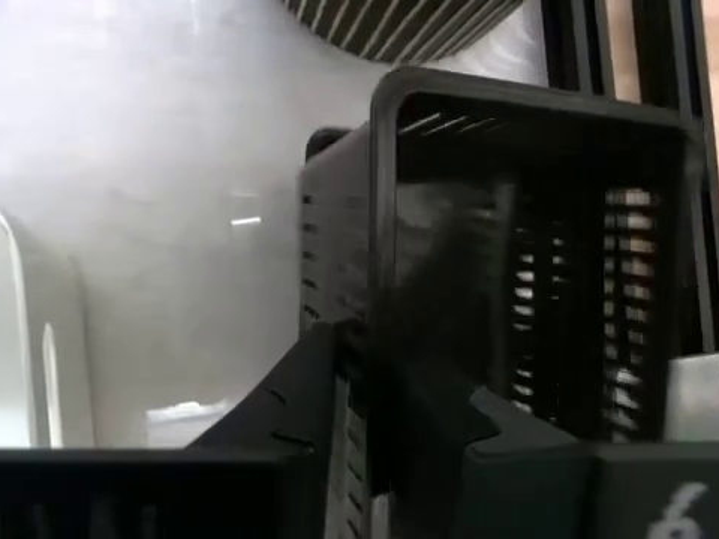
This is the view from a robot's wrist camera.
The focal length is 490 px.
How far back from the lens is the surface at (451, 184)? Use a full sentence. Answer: The camera sees the surface at (451, 184) at a depth of 0.176 m.
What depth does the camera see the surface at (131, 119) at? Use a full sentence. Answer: The surface at (131, 119) sits 0.192 m from the camera.
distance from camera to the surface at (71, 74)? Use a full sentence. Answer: The distance between the lens and the surface at (71, 74) is 0.186 m.
